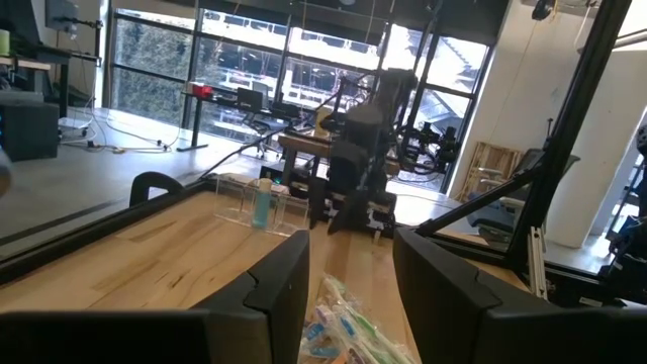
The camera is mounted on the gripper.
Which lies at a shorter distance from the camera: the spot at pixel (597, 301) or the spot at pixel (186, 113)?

Of the spot at pixel (597, 301) and the spot at pixel (186, 113), the one in front from the camera's view is the spot at pixel (597, 301).

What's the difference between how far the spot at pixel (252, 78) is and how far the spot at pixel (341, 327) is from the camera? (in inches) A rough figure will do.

How much farther the spot at pixel (252, 78) is than the spot at pixel (341, 327) from the camera: 151 inches.

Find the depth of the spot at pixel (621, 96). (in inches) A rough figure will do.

The distance from the camera to the spot at pixel (621, 96) comes out to 135 inches.

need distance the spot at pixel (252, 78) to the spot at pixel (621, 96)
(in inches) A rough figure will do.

Measured point to point, the spot at pixel (252, 78) and the spot at pixel (621, 96) are 164 inches apart.

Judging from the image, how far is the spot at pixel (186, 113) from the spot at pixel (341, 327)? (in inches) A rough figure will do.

Going straight from the spot at pixel (186, 113) to the spot at pixel (341, 327) covers 182 inches.

